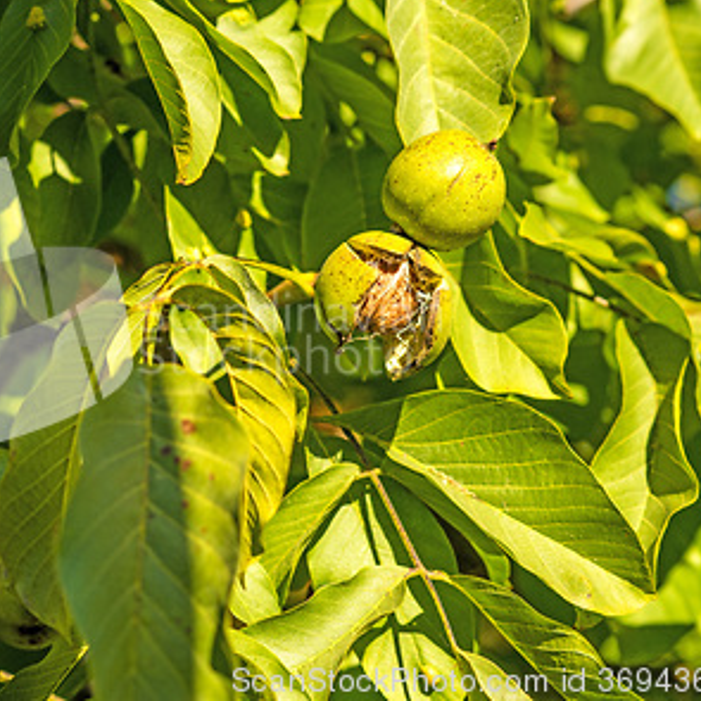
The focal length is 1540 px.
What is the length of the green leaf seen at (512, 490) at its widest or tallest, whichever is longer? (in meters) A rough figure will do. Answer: approx. 0.11 meters
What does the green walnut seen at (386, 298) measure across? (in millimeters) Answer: approx. 47 millimeters
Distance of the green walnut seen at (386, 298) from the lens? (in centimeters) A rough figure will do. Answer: approx. 50 centimeters
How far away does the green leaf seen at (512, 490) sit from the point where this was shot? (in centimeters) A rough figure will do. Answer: approx. 51 centimeters
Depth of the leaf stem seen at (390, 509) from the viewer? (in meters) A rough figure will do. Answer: approx. 0.53 meters
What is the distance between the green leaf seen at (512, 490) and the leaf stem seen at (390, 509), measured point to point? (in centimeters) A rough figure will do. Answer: approx. 4 centimeters
